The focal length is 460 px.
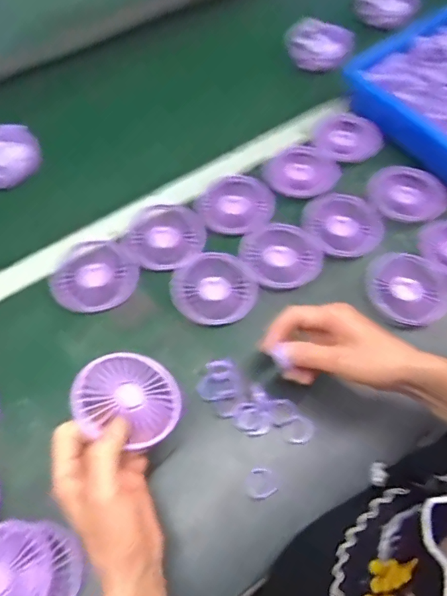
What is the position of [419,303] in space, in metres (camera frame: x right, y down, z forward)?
(0.228, 0.006, 0.531)

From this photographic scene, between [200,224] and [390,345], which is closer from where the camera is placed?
[390,345]

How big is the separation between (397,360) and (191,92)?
0.922 m

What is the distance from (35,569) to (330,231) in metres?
0.465

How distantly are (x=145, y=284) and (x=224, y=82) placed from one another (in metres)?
0.739

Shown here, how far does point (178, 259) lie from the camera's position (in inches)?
21.36

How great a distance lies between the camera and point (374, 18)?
2.578 feet

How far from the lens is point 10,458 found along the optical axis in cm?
44.4

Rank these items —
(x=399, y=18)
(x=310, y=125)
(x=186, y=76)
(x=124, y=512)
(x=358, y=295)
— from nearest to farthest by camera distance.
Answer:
(x=124, y=512), (x=358, y=295), (x=310, y=125), (x=399, y=18), (x=186, y=76)

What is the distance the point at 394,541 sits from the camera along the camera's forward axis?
0.274m

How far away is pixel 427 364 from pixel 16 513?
1.291 feet

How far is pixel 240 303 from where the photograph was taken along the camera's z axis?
52.4 cm

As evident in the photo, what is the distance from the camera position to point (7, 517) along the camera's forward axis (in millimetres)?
415

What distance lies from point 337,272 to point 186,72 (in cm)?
76.2

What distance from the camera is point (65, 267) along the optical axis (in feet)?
1.736

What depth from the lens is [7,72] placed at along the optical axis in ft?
2.946

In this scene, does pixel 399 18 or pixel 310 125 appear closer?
pixel 310 125

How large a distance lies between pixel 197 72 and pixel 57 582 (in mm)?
1033

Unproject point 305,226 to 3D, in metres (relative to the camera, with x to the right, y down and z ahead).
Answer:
(0.102, -0.089, 0.568)

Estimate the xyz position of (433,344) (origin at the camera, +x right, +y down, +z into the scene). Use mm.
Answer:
(240, 53, 523)

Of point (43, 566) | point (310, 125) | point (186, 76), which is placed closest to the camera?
point (43, 566)

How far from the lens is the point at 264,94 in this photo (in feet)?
3.462
